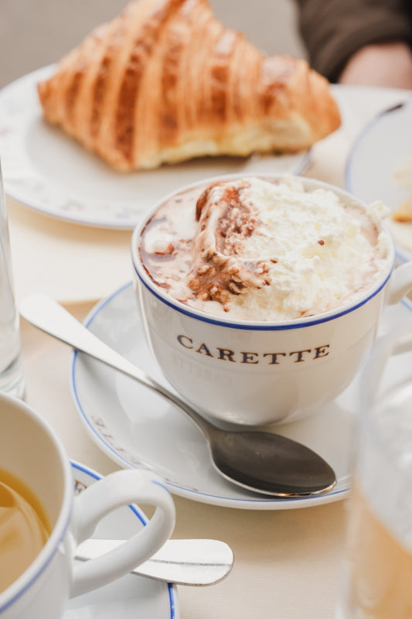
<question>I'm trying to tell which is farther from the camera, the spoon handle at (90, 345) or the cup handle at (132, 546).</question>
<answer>spoon handle</answer>
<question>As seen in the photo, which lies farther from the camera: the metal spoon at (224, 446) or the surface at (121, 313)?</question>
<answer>surface at (121, 313)</answer>
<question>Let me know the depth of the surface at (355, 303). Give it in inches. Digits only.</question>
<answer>13.7</answer>
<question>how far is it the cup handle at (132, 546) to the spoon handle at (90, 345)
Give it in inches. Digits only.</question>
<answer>4.6</answer>
